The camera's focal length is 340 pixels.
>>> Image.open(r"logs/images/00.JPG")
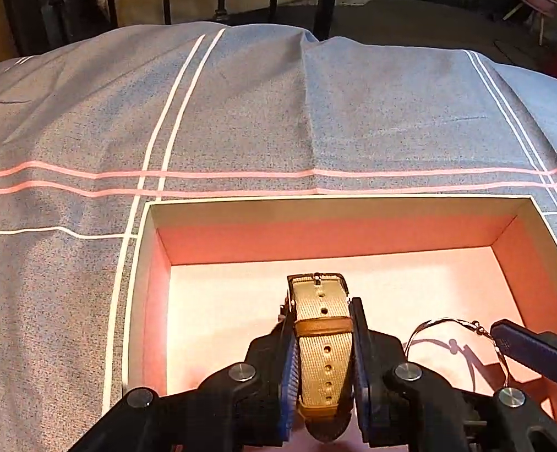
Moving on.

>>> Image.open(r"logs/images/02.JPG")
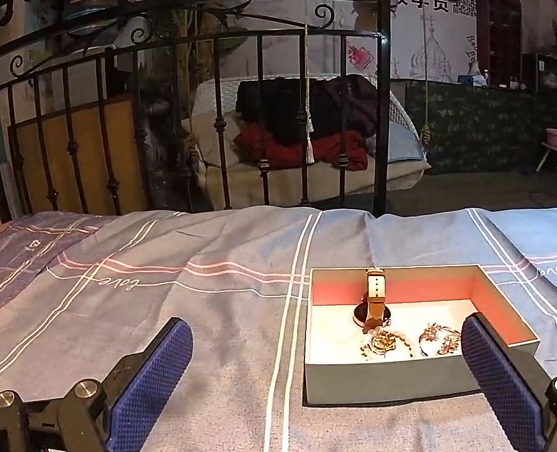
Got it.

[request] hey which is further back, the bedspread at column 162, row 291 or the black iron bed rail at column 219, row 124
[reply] black iron bed rail
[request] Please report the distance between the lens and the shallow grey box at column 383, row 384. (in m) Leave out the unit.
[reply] 0.227
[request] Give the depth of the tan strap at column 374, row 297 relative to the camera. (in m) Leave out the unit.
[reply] 0.311
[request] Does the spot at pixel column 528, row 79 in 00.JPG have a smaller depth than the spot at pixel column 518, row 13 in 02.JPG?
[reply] Yes.
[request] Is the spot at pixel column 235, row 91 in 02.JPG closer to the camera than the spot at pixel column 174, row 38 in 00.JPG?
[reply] No.
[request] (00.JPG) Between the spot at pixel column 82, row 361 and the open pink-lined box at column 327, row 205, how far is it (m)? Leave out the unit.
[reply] 0.136
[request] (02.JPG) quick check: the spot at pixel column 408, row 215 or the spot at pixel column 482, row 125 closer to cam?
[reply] spot at pixel column 408, row 215
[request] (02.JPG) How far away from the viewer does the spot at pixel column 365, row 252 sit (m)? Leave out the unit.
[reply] 0.468
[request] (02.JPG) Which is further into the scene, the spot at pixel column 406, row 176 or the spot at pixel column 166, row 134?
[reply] spot at pixel column 166, row 134
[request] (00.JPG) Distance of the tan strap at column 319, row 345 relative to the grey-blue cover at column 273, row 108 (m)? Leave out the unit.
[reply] 0.184
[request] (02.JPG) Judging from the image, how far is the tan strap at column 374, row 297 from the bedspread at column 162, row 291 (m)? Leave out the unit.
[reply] 0.254
